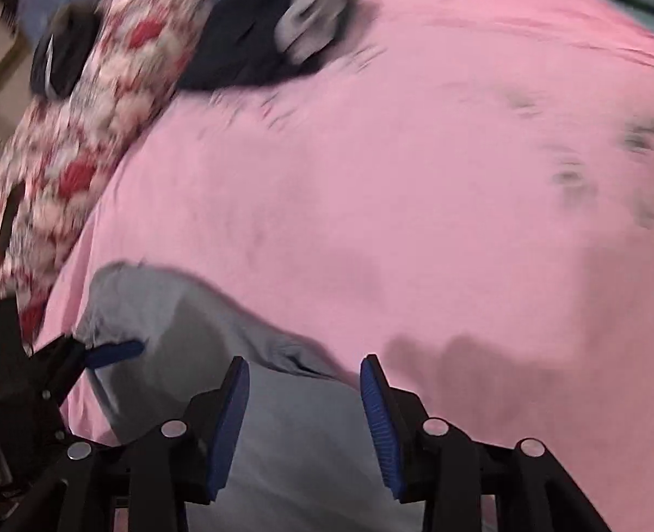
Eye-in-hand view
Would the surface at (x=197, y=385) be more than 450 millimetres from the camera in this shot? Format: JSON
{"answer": false}
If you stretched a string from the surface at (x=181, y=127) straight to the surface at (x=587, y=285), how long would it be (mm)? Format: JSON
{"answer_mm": 529}
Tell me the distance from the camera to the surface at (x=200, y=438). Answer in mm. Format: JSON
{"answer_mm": 73}
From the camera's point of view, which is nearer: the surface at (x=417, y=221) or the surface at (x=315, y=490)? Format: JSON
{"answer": "surface at (x=315, y=490)"}
